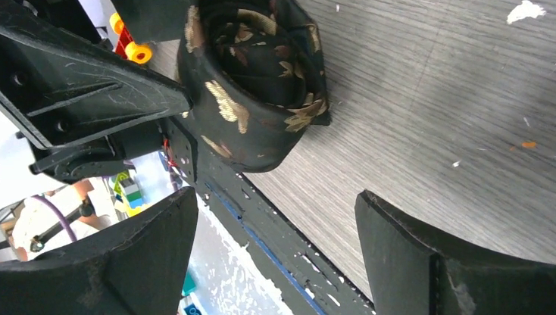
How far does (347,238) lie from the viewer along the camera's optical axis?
223 millimetres

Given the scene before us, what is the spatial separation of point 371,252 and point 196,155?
313mm

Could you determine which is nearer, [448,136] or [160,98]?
[448,136]

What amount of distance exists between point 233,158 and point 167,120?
26.6 cm

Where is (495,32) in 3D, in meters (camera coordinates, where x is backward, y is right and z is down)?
(-0.114, 0.077, -0.044)

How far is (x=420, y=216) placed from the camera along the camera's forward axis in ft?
0.551

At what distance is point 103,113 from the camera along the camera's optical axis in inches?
7.11

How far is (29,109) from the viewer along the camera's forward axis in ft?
0.532

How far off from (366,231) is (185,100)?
11.2 cm

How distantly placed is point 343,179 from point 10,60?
0.185 m

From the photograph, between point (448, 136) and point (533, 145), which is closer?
point (533, 145)

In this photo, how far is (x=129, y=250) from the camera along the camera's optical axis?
3.27 inches

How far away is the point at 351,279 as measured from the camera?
0.770ft

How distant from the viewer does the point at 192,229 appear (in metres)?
0.140

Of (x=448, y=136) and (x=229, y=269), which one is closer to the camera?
(x=448, y=136)

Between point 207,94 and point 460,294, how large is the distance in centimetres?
14.0

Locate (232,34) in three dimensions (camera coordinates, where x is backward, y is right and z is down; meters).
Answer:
(-0.172, -0.024, -0.065)

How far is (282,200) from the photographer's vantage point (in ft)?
0.911

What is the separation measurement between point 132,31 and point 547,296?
275 millimetres

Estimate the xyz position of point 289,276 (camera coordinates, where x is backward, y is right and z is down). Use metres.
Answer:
(-0.309, 0.011, 0.113)

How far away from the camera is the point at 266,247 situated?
0.333 m

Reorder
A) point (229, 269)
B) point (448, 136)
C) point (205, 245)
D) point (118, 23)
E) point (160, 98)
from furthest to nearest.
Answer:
point (205, 245) > point (229, 269) > point (118, 23) > point (160, 98) > point (448, 136)

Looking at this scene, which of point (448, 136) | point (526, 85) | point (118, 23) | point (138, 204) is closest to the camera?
point (526, 85)
